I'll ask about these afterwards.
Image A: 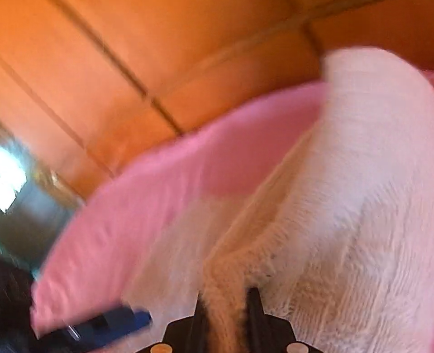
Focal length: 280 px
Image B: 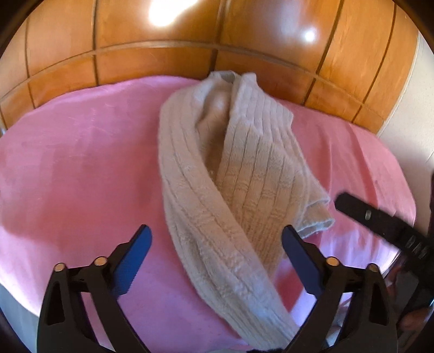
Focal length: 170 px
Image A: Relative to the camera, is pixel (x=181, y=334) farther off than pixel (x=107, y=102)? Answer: no
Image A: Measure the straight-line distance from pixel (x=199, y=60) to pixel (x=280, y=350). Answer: 51.0 cm
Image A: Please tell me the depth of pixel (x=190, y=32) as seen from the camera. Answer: 45.5 cm
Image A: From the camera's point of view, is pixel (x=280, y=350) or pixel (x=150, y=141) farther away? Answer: pixel (x=150, y=141)
